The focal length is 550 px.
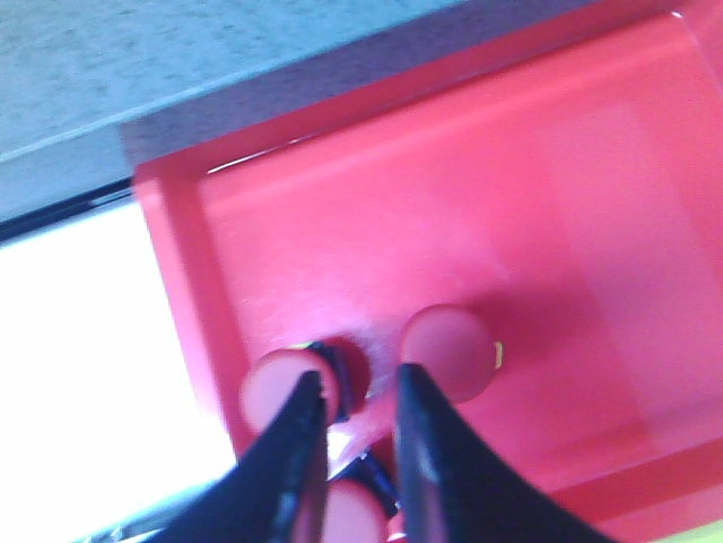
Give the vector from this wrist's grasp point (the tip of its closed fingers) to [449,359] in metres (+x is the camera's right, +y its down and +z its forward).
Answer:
(0.031, 0.006, 0.092)

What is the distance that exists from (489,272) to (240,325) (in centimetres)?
13.3

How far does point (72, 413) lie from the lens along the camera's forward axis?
11.78 inches

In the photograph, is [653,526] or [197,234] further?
[197,234]

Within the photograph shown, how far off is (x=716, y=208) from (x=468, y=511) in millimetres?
276

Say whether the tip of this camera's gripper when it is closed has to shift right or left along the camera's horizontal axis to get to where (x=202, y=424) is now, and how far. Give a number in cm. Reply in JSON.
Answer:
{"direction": "left", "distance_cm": 7.5}

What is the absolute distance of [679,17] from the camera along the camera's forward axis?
29.5 centimetres

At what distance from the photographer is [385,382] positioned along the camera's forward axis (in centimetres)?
28.3

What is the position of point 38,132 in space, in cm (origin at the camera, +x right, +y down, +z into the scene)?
(-12.6, -4.9, 22.2)

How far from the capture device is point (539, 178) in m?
0.29

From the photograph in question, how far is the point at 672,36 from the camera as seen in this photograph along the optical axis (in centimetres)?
29.5

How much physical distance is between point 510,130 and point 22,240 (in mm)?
277

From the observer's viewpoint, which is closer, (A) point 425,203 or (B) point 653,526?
(B) point 653,526

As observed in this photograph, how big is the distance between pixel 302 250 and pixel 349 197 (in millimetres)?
38

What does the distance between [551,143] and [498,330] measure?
10.2cm

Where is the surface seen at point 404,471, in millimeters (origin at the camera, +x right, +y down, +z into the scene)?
(8, 38, 99)

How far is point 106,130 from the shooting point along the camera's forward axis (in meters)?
0.22

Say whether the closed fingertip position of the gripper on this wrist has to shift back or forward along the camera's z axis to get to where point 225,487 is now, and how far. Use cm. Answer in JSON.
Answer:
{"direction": "back", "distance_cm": 4.3}

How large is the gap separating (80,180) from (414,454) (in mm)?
249

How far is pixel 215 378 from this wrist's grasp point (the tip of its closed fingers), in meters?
0.17

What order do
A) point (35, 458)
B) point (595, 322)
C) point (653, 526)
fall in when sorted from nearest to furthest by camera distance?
point (653, 526) → point (595, 322) → point (35, 458)

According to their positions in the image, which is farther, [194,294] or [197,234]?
[197,234]

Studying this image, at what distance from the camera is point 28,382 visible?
0.997 ft

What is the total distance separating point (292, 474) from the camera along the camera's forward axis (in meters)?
0.07

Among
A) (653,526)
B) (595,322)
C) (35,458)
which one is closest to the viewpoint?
(653,526)

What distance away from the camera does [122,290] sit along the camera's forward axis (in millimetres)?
308

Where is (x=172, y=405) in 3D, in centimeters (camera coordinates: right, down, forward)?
(-9.8, 7.8, 29.5)
